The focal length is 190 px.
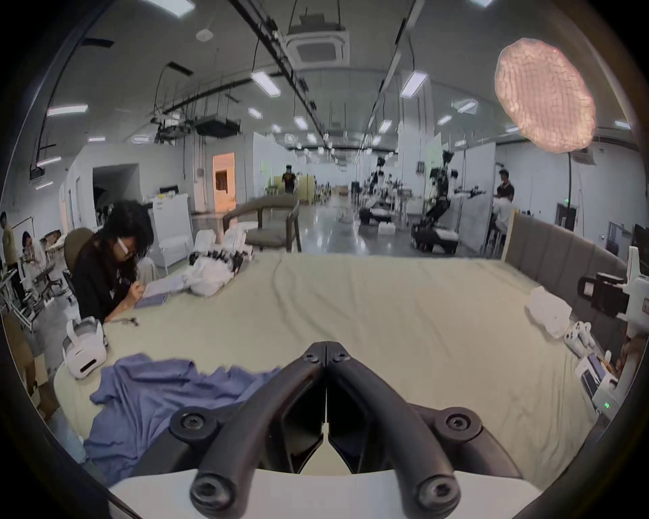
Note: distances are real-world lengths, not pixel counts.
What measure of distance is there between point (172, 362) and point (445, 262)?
121.2 centimetres

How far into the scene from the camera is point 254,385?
30.5 centimetres

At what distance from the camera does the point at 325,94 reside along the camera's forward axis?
5.124 meters

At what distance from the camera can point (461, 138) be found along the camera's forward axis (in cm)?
504.0

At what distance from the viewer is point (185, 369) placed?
296 millimetres

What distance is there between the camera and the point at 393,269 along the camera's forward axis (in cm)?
84.2

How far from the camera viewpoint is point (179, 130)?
4421 mm

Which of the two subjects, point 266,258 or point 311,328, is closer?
point 311,328

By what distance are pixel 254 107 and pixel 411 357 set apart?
320.66 inches

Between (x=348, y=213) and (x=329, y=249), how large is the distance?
2.852 meters

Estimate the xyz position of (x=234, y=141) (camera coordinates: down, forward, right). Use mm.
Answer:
(-4401, 5709, -3332)

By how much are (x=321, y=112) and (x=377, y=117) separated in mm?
2194

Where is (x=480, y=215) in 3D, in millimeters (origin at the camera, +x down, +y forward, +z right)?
(-690, 2268, 2393)

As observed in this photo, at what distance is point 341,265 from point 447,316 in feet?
1.672

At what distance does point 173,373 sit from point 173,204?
93.37 inches

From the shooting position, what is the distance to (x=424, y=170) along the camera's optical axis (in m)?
4.872

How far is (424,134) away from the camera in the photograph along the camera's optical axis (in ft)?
14.852

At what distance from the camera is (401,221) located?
3950mm

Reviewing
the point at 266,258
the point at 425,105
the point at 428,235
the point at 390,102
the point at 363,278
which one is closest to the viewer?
the point at 363,278

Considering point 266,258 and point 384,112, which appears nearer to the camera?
point 266,258

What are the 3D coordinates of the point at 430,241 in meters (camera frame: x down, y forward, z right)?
(-0.251, 2.356, 1.447)

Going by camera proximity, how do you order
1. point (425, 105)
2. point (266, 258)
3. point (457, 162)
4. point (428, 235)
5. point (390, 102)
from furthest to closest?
1. point (390, 102)
2. point (425, 105)
3. point (457, 162)
4. point (428, 235)
5. point (266, 258)

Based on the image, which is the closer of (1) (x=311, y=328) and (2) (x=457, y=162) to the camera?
(1) (x=311, y=328)
